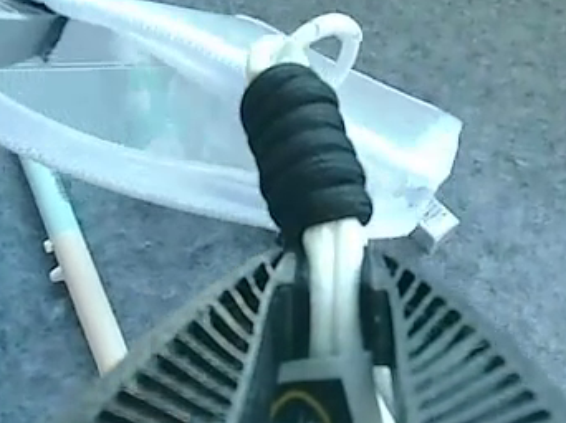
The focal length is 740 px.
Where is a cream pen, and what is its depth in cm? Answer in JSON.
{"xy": [75, 261], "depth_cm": 30.1}
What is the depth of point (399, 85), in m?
0.38
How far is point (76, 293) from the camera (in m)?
0.29
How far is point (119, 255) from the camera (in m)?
0.31
